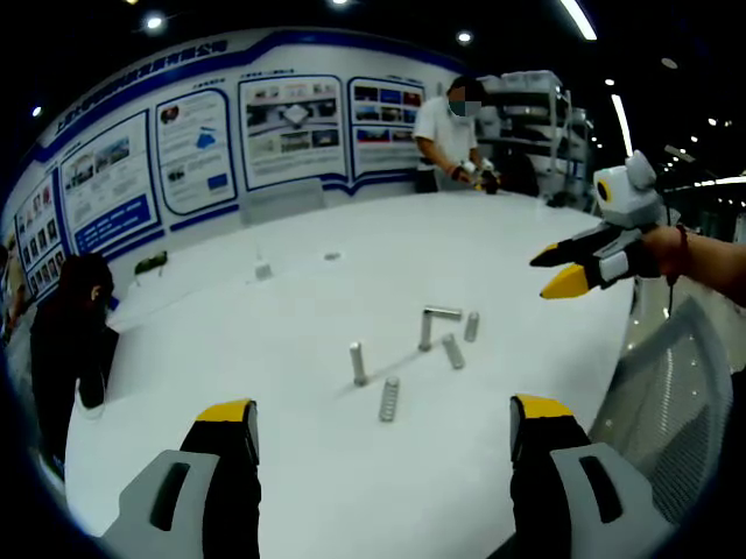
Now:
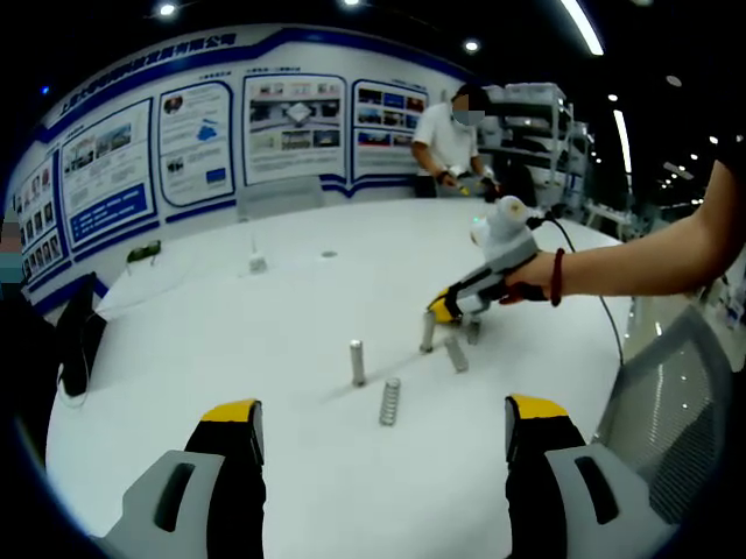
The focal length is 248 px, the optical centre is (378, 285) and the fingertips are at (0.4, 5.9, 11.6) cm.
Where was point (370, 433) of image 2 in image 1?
[370, 431]
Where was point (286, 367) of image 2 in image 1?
[291, 370]
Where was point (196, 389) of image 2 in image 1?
[205, 393]
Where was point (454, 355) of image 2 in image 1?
[451, 353]
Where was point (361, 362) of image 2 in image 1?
[361, 363]
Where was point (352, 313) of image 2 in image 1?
[354, 315]
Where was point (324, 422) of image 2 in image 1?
[328, 420]
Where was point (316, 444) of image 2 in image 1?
[321, 441]
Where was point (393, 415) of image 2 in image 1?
[392, 411]
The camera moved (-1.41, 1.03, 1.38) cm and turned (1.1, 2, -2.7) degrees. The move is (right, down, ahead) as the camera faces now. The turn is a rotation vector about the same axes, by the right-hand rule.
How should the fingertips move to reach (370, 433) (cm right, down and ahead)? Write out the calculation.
Match in image 1: (370, 431)
Lens distortion: significant, but it mostly cancels in the depth
With the camera's turn undone = (370, 431) rotated by (-1.1, -2, 2.7) degrees = (354, 437)
Shift in x = 354 − 370 = -16 px
Pixels from centre = 354 − 378 = -24 px
Depth = (focal length × move right − pixels from centre × move ahead) ÷ shift = (248 × (-1.41) − (-24) × 1.38) ÷ (-16) = (-349.68 − (-33.12)) ÷ (-16) = -316.56 ÷ (-16) = 19.8 cm
Right of the camera ≈ -0.8 cm
Down from the camera ≈ 13.6 cm
Offset = (right, down, depth) − fingertips = (-0.8, 13.6, 19.8) − (0.4, 5.9, 11.6) = (-1.2, 7.7, 8.2) cm
Between the fingers? no
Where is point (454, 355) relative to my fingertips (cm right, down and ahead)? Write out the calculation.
Match in image 1: (451, 353)
Lens distortion: small
With the camera's turn undone = (451, 353) rotated by (-1.1, -2, 2.7) degrees = (439, 361)
Shift in x = 439 − 454 = -15 px
Pixels from centre = 439 − 378 = 61 px
Depth = (focal length × move right − pixels from centre × move ahead) ÷ shift = (248 × (-1.41) − 61 × 1.38) ÷ (-15) = (-349.68 − 84.18) ÷ (-15) = -433.86 ÷ (-15) = 28.9 cm
Right of the camera ≈ 9.3 cm
Down from the camera ≈ 8.7 cm
Offset = (right, down, depth) − fingertips = (9.3, 8.7, 28.9) − (0.4, 5.9, 11.6) = (8.9, 2.8, 17.3) cm
Between the fingers? no
